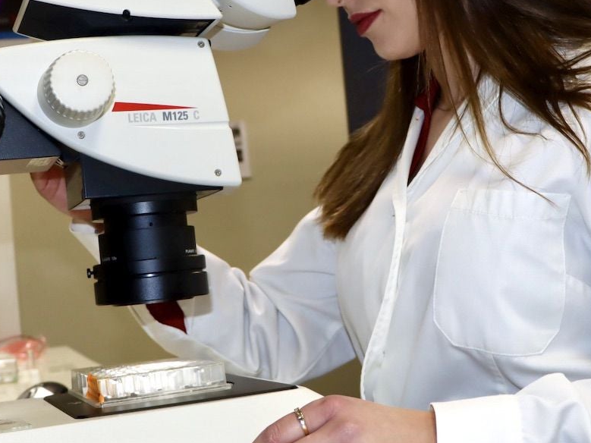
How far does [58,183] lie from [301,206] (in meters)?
2.72

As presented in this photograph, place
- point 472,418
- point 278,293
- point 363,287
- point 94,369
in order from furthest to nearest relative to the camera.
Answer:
point 278,293
point 363,287
point 94,369
point 472,418

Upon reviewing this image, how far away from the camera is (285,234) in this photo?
372 cm

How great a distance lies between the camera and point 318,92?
3.79 meters

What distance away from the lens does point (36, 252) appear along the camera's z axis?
3.49 meters

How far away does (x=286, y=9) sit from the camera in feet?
2.73

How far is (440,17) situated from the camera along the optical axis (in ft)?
3.44

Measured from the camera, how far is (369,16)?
1.12 meters

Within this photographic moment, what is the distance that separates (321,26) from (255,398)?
10.4ft

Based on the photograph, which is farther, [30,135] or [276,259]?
[276,259]

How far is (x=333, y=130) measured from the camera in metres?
3.82

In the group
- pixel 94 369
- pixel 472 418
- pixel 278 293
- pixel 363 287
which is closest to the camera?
pixel 472 418

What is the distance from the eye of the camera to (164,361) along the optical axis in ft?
2.94

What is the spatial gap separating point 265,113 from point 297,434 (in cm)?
305

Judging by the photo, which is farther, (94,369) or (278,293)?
(278,293)

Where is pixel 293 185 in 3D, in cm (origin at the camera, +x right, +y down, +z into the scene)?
(0, -14, 375)

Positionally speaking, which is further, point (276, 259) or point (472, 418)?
point (276, 259)

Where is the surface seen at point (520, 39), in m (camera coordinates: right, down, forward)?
(0.24, -0.19, 1.01)

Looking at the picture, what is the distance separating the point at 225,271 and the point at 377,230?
25cm

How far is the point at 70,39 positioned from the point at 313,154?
304 cm

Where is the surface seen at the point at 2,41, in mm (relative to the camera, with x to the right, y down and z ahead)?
(-1013, -631, 3498)

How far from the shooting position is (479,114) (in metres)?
1.02

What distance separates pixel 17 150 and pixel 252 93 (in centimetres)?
296
